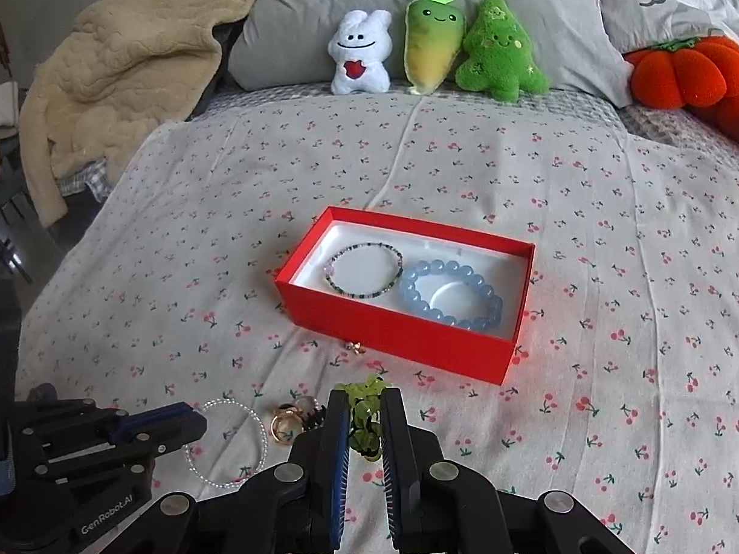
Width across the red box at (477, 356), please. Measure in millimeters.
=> 108 millimeters
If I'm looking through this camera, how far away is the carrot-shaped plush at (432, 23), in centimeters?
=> 49.7 centimeters
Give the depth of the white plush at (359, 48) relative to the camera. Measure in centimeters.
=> 55.8 centimeters
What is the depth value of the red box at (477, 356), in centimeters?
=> 23.4 centimeters
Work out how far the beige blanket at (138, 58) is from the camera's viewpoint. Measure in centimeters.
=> 65.0 centimeters
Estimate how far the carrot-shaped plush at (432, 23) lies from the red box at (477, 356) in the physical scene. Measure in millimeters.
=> 583 millimeters
